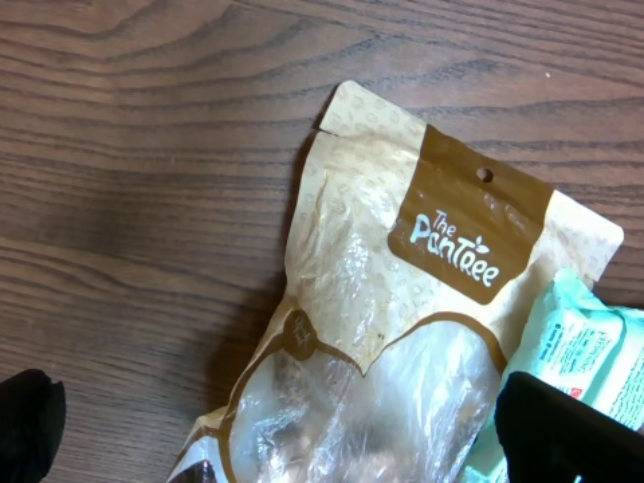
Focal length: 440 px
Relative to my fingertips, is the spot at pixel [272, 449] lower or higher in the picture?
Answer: lower
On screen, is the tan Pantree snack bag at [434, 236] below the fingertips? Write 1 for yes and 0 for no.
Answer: 0
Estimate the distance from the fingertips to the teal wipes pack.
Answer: 171 mm
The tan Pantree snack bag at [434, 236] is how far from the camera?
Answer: 182 mm
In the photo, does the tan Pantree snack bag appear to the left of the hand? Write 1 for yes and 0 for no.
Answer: 0
